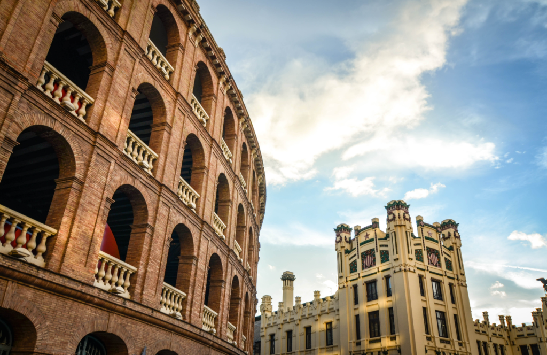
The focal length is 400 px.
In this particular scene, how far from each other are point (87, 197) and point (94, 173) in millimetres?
840

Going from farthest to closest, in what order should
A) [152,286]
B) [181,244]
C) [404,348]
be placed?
[404,348] → [181,244] → [152,286]

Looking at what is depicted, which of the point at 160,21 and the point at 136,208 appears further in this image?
the point at 160,21

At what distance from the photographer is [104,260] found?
512 inches

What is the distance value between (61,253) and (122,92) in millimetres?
6256

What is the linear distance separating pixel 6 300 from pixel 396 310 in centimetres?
3153

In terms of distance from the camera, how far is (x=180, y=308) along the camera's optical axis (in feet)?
53.7

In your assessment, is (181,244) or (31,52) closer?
(31,52)

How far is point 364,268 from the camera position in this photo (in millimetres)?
39781

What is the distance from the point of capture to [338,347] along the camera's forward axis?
38969 millimetres

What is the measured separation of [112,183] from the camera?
13.6 metres

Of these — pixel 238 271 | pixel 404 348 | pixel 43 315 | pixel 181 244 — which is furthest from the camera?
pixel 404 348

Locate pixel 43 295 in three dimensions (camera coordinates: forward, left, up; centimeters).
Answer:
(1039, 591, -304)

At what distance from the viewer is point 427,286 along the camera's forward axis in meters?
35.7

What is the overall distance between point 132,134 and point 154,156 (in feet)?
4.69

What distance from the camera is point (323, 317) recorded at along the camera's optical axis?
41.8 m

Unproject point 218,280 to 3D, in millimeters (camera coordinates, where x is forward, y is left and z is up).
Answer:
(20688, 2797, -5280)

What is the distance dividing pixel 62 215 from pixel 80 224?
593 millimetres

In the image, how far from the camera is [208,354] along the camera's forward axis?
1784 centimetres

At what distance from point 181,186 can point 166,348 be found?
657 cm

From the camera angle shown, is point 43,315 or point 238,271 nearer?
point 43,315

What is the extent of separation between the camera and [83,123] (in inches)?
497

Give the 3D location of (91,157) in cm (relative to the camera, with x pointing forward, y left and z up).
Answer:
(1282, 578, 63)
